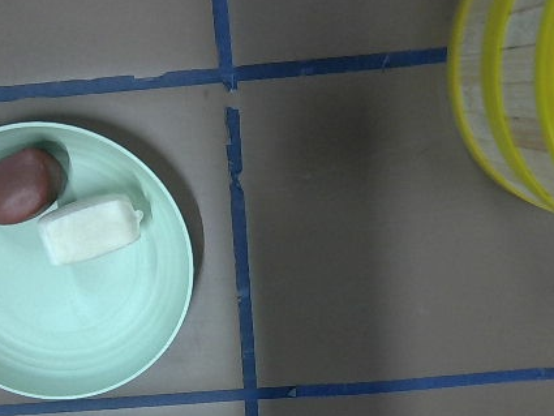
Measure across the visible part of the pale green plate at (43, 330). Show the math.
Actual size ~ 19.8 cm
Opposite edges: (48, 123), (48, 398)
Size in the image = 398 - 123 = 275 px
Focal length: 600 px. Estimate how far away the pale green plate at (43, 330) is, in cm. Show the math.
Distance = focal length * actual size / size in the image = 600 * 19.8 / 275 = 43.2 cm
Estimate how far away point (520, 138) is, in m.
0.328
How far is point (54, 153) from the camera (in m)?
0.417
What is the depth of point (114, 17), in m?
0.399
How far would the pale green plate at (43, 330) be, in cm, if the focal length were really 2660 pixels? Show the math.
Distance = focal length * actual size / size in the image = 2660 * 19.8 / 275 = 191.5 cm
